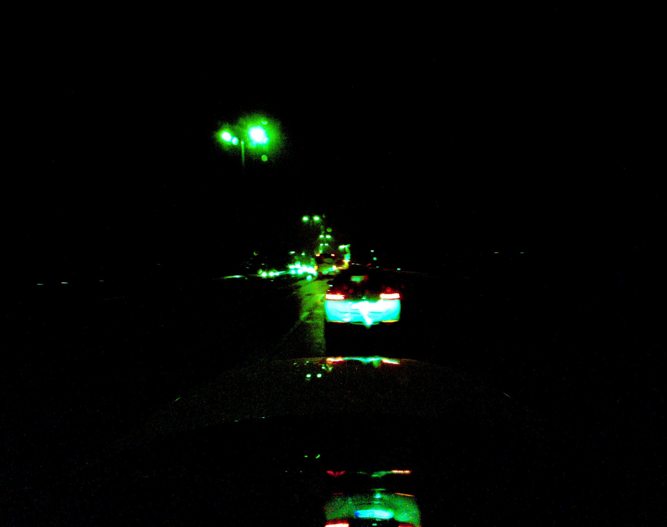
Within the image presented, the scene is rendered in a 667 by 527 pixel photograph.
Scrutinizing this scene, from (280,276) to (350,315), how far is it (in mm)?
18736

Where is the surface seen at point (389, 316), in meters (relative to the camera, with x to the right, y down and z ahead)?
(1.06, 1.10, 5.11)

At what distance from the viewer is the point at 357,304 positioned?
16.8ft

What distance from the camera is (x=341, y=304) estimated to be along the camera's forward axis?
5.18m

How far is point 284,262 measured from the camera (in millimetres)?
69319

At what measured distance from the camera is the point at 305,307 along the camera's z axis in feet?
30.1

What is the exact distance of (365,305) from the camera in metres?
5.11

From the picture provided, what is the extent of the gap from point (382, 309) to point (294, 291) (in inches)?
406

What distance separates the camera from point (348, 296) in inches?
204

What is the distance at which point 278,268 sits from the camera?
227ft

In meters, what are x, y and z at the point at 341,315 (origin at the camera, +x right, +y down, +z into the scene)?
(0.06, 1.07, 5.13)

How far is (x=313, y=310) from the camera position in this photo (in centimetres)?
857

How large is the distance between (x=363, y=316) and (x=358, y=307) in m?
0.19

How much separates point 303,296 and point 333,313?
25.0ft

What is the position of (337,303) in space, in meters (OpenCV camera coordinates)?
(-0.02, 0.86, 5.20)

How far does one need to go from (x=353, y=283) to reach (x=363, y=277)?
271mm

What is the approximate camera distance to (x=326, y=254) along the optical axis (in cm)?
3162
